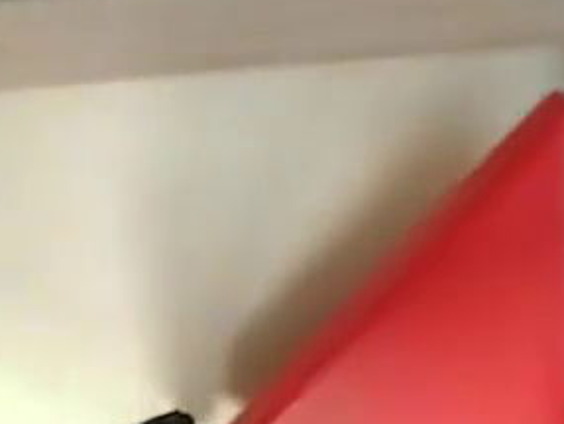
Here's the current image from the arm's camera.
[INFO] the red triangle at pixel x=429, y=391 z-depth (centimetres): 10.0
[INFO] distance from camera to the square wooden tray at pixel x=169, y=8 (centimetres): 9.6
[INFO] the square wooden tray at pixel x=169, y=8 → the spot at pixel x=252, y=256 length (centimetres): 3.4
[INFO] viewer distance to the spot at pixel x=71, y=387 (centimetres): 12.3
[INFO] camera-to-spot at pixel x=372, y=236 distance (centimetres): 11.2
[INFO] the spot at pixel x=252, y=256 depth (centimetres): 11.4
